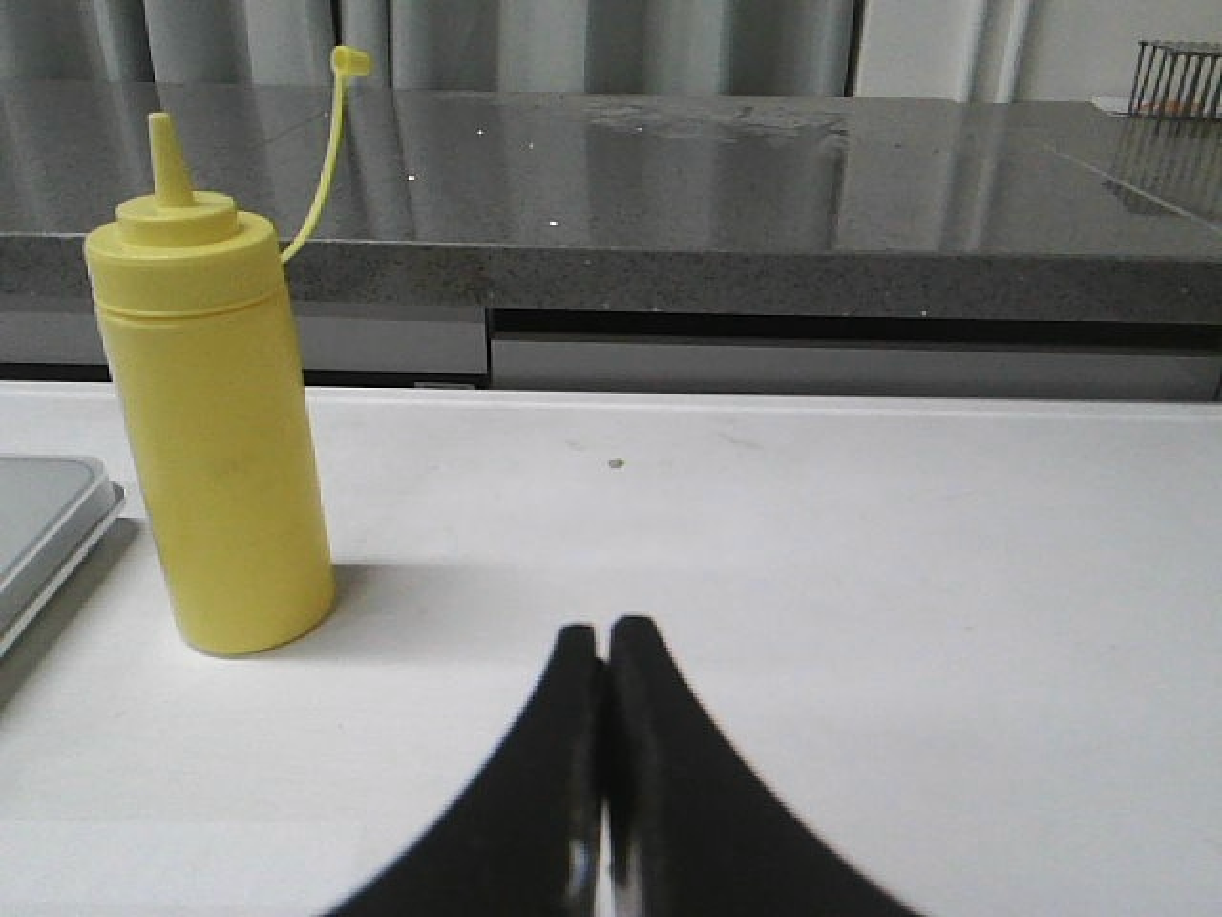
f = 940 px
[request] The bottle — how long is it? Give it in m. No need to be exact. Format: JSON
[reply] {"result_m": 0.20}
[request] What's the z-distance of the scale from the camera? Give it in m. No need to be exact. Format: JSON
[reply] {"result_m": 0.41}
[request] distance camera the bottle
Give it in m. No need to be exact. Format: JSON
[reply] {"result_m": 0.31}
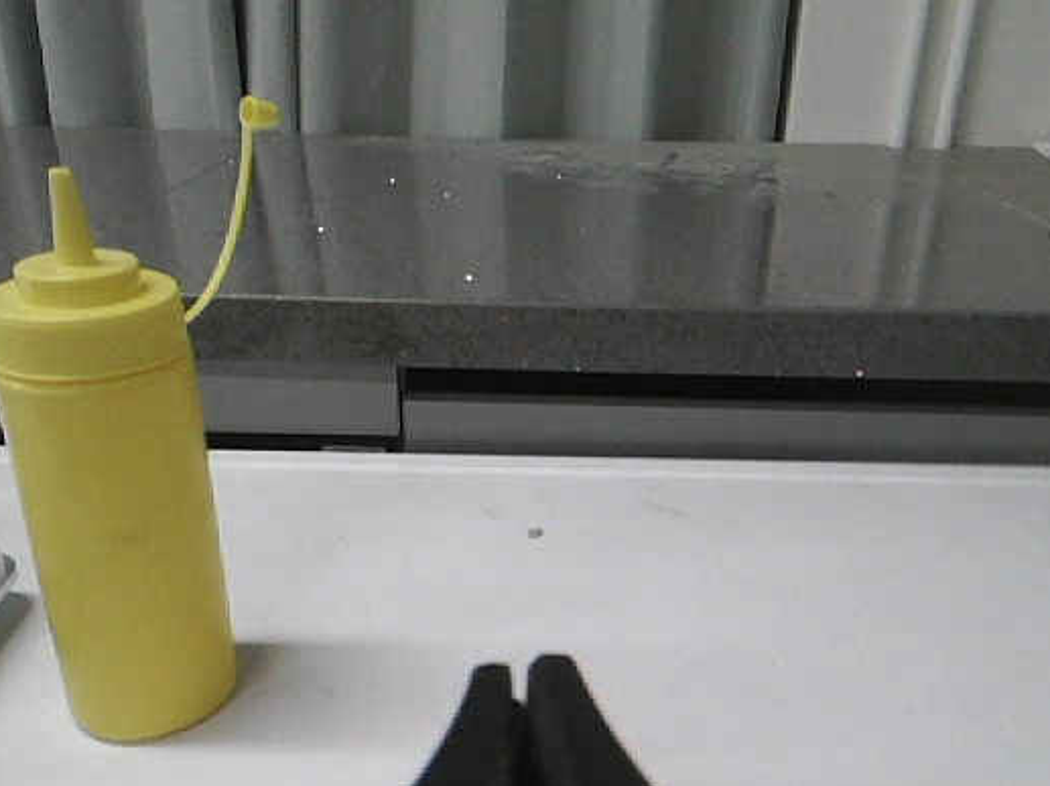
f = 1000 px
[request] What's the z-distance of the bottle from the camera? Give it in m. No need to be exact. Format: JSON
[reply] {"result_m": 0.31}
